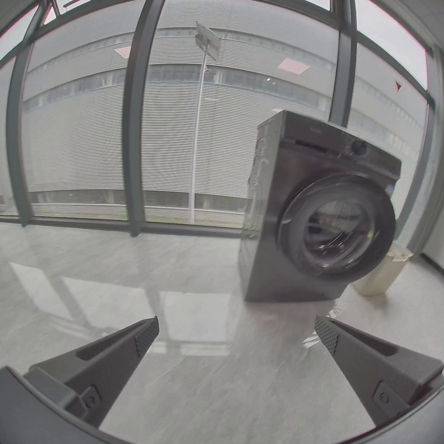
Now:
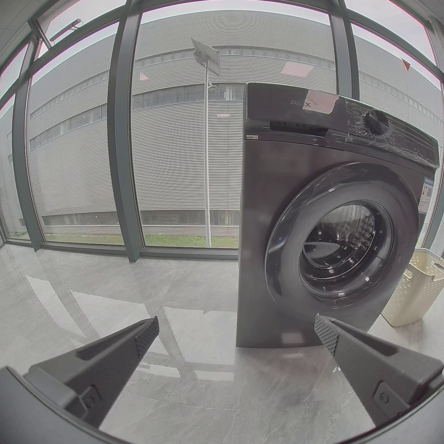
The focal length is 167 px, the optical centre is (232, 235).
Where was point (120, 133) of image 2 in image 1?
[134, 112]
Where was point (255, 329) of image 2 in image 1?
[260, 286]
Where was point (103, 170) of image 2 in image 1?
[109, 145]
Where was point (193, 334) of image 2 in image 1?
[204, 295]
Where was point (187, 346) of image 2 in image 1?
[201, 304]
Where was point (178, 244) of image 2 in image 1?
[178, 221]
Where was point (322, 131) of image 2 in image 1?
[325, 150]
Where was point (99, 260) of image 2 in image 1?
[97, 234]
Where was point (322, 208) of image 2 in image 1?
[317, 198]
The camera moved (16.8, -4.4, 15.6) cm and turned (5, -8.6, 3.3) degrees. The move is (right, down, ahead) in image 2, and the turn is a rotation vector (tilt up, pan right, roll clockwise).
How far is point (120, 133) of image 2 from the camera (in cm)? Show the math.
Match in image 1: (134, 112)
Lens distortion: too large to triangulate
Depth ≈ 83.0 cm
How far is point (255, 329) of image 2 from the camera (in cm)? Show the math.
Match in image 1: (260, 286)
Lens distortion: too large to triangulate
Depth ≈ 52.7 cm
